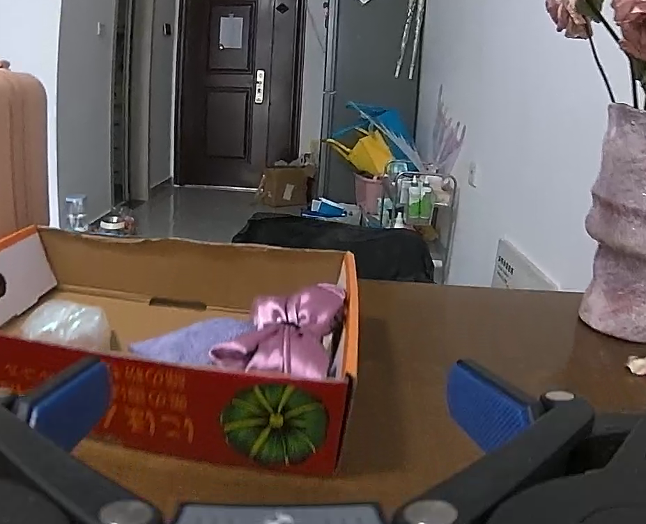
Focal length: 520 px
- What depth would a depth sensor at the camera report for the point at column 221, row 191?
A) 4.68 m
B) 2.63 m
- A)
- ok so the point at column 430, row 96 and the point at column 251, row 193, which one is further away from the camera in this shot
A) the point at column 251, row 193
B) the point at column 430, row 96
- A)
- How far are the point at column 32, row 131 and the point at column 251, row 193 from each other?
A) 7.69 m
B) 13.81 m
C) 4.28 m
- C)
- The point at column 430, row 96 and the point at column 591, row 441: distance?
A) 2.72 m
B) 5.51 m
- A)
